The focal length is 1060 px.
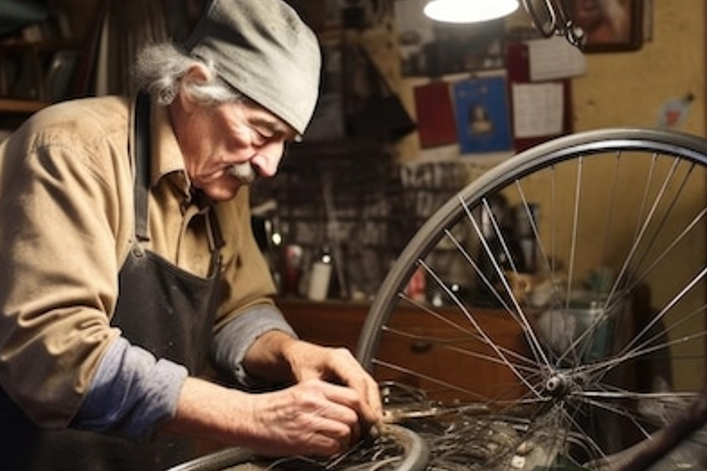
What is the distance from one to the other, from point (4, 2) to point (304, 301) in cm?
139

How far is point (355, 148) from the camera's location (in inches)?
136

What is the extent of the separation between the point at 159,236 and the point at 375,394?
19.9 inches

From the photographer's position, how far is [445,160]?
3.35 meters

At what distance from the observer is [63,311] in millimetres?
1558

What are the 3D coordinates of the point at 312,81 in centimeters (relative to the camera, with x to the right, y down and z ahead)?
(-8, -28, 196)

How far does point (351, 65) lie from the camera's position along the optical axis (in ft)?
11.4

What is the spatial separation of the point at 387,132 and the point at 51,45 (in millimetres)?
1237

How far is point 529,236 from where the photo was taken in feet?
10.2

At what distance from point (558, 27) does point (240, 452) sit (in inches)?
39.0

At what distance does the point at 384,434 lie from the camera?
177cm

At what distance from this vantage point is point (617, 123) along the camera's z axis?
10.1 ft

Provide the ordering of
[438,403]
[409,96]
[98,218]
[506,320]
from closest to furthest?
[98,218] → [438,403] → [506,320] → [409,96]

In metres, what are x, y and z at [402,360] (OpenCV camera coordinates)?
(0.14, 0.35, 2.96)

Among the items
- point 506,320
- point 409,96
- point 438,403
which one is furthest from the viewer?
point 409,96

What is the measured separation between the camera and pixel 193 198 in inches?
81.4

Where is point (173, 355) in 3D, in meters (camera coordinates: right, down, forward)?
(-0.33, 0.22, 1.98)

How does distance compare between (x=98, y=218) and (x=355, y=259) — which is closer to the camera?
(x=98, y=218)

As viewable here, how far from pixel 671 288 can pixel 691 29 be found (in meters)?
0.73

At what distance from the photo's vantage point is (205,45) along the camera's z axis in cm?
193

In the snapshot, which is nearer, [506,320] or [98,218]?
[98,218]

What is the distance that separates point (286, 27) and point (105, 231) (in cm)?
51
